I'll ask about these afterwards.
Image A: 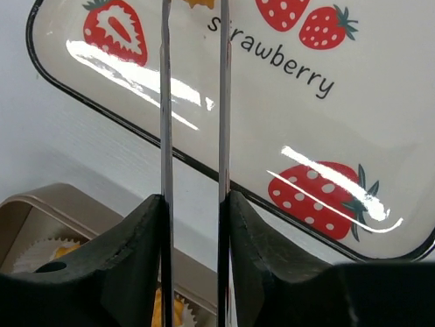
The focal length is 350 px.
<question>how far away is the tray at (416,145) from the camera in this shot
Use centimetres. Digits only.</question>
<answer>26.6</answer>
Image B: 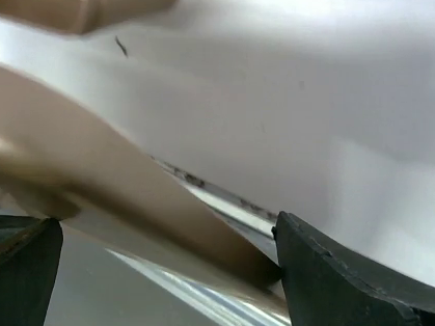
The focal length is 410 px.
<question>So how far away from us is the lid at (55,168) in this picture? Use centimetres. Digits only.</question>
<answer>9.6</answer>
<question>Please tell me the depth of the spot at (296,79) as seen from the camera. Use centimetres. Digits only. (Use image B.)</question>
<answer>18.7</answer>
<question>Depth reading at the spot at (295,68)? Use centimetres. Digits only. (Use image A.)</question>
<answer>26.6</answer>
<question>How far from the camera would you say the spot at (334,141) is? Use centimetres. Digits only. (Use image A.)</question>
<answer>26.9</answer>
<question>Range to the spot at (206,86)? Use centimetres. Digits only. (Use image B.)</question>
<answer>22.0</answer>
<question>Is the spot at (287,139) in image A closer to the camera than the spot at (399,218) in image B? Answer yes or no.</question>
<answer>No.</answer>
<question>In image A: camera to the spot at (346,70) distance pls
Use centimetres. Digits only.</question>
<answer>26.4</answer>
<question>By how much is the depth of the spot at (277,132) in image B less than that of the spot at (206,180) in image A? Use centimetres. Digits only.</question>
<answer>7.2</answer>
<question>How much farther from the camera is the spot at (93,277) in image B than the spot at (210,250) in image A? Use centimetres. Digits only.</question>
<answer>15.2</answer>
